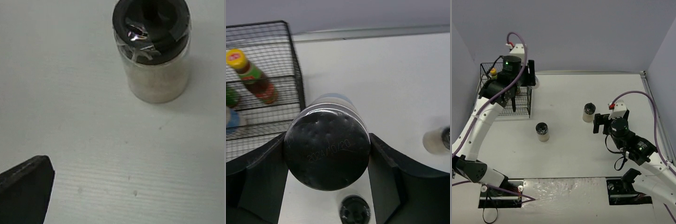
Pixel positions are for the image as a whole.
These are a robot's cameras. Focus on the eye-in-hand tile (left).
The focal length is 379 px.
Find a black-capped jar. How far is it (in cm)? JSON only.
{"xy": [153, 48], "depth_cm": 28.6}
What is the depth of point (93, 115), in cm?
38.4
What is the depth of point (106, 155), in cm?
36.8
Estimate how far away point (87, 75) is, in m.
0.400
